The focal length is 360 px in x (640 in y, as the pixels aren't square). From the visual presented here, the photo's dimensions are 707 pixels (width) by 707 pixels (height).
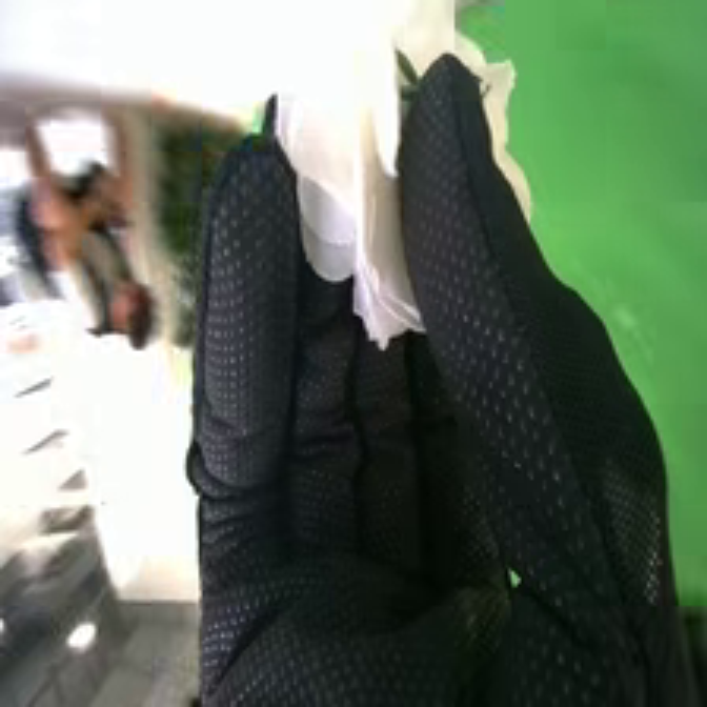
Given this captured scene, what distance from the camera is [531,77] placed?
3.039 feet

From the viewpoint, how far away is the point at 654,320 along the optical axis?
0.978 meters

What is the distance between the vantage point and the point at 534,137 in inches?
37.46

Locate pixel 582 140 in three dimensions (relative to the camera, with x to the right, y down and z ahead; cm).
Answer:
(59.1, -31.1, 92.7)

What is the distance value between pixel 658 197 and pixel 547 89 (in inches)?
12.85

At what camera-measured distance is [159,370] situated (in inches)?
112.79

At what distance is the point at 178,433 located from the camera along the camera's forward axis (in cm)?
293.6

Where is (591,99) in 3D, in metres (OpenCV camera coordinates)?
(0.601, -0.363, 0.905)

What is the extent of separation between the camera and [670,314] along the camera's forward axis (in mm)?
968

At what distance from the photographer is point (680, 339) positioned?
0.975m

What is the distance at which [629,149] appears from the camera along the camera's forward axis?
0.909 m

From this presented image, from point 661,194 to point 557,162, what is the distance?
260 millimetres

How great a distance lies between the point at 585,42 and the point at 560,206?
22.9 cm

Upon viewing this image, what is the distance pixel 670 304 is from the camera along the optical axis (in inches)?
37.93

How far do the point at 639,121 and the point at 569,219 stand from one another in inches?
7.70

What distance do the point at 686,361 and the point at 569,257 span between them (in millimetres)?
361

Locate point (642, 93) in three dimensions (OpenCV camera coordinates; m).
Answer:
(0.711, -0.362, 0.880)

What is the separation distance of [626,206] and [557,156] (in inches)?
7.71
